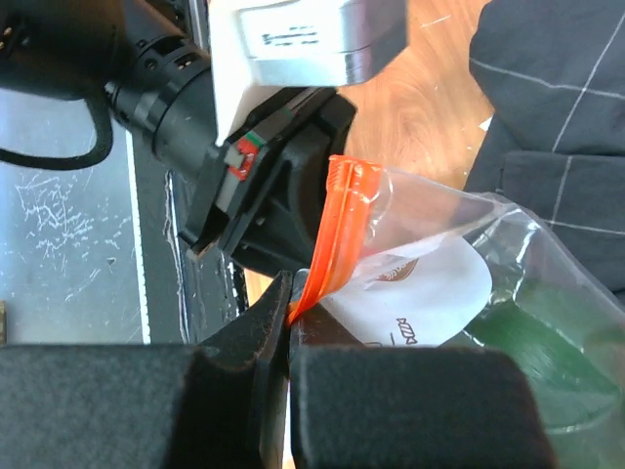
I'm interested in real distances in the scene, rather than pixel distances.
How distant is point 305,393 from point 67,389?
0.064 ft

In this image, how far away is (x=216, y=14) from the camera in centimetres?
11.1

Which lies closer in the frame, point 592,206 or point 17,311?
point 592,206

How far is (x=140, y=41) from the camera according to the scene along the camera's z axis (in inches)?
6.53

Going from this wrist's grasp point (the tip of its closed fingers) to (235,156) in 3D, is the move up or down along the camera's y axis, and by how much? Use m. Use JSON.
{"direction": "up", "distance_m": 0.047}

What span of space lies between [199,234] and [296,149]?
0.244 ft

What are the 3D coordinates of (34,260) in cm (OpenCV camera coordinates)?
(-37.6, 3.9, 51.4)

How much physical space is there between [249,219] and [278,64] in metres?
0.082

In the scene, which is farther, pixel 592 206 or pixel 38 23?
pixel 592 206

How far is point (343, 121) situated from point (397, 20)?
0.053 meters

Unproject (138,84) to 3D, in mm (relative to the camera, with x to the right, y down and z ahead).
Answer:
(-76, -65, 167)

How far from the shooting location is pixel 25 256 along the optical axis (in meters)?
0.526

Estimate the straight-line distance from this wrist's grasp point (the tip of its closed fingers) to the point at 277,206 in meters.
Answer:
0.041

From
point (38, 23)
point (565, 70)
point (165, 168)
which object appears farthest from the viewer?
point (165, 168)

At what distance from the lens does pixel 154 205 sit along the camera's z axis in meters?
0.411

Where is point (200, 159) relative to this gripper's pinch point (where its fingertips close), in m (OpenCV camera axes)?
(-0.042, -0.052, 0.021)

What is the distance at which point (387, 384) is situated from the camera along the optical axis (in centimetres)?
3.1

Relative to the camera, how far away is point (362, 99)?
31.2 cm

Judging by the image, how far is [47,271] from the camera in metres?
0.496

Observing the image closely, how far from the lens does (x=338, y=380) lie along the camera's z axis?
1.25 inches

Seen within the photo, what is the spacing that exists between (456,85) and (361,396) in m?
0.293

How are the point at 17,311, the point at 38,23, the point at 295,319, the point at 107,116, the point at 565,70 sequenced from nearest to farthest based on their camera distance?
1. the point at 295,319
2. the point at 38,23
3. the point at 107,116
4. the point at 565,70
5. the point at 17,311

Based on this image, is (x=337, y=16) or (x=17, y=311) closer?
(x=337, y=16)

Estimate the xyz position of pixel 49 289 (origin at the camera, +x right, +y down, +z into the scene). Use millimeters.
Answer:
(-339, 75, 490)

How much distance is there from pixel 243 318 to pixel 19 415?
6.8 centimetres

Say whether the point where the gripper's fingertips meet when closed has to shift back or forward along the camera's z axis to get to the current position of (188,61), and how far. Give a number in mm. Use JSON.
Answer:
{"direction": "forward", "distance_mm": 22}

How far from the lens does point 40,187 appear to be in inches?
20.79
